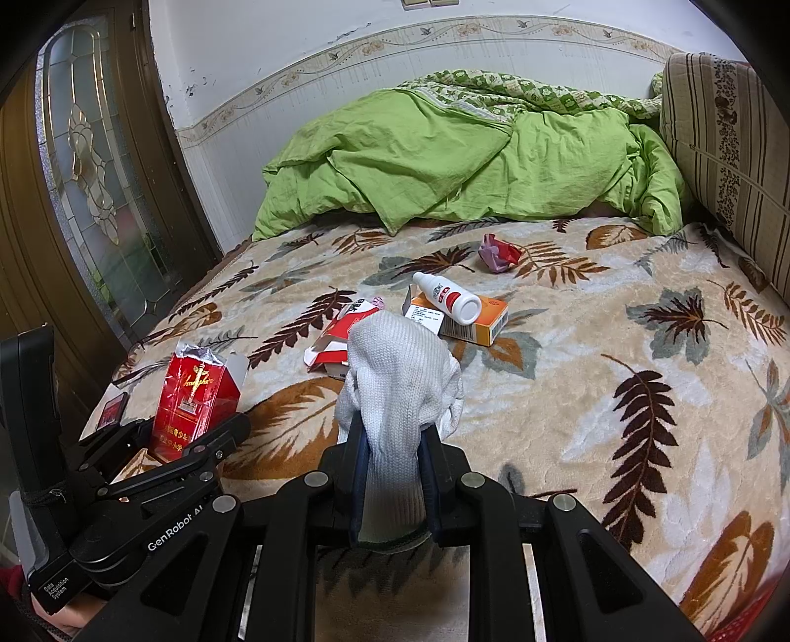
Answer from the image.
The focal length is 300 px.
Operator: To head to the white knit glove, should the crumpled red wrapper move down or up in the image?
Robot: Down
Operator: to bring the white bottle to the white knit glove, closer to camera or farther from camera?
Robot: Closer
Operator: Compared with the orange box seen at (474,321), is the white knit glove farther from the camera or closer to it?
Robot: Closer
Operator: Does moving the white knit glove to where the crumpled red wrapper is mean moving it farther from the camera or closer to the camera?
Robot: Farther
